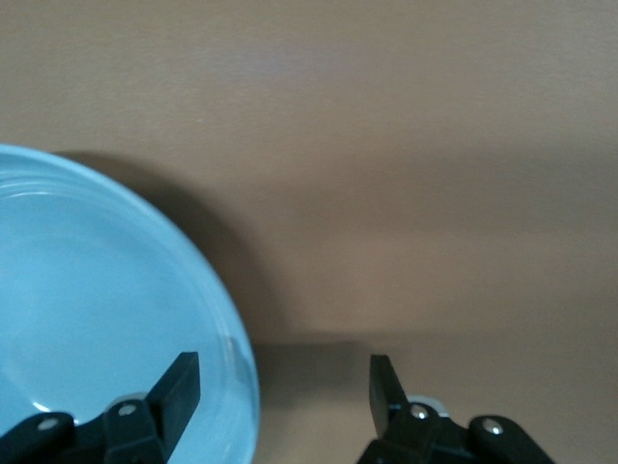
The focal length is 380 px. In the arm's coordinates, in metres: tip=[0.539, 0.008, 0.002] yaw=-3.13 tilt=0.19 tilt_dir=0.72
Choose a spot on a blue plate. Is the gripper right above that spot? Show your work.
Blue plate: pixel (108, 292)
Going straight down, the gripper lands at: (290, 359)
Offset right in the image ≈ -0.083 m
Offset up in the image ≈ 0.031 m
Image right, in the arm's axes = (cos(yaw), sin(yaw)) = (cos(-3.13), sin(-3.13)) = (-1.000, -0.012)
Image up, in the arm's axes = (-sin(yaw), cos(yaw)) = (0.012, -1.000)
Move = offset right × image right + offset up × image up = -0.083 × (-1.000, -0.012) + 0.031 × (0.012, -1.000) = (0.083, -0.030) m
New position = tip + move = (0.539, 0.008) + (0.083, -0.030) = (0.622, -0.022) m
Length of the move = √(0.083² + (-0.030)²) = 0.088 m
Lined up (within 0.02 m)? 0.088 ≥ 0.02, so no
